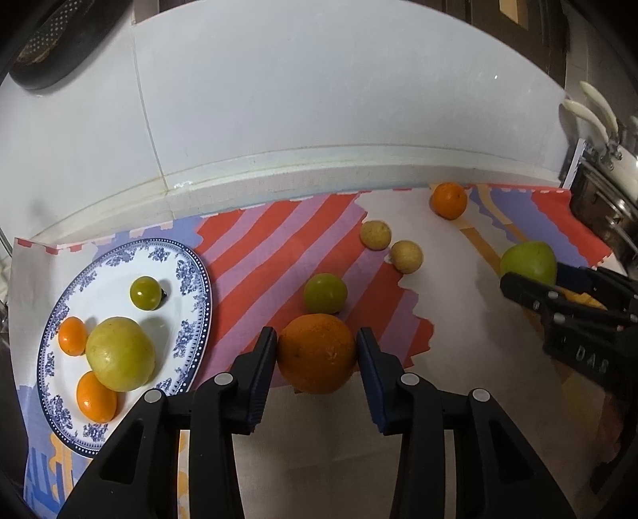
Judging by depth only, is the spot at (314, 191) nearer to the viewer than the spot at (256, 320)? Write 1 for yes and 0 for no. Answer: 0
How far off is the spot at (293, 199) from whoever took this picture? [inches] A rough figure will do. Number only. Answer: 10
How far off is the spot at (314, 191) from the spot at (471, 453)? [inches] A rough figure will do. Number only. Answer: 10
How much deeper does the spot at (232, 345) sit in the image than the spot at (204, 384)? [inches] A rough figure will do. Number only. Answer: 3
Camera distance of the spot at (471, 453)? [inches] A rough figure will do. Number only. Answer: 2
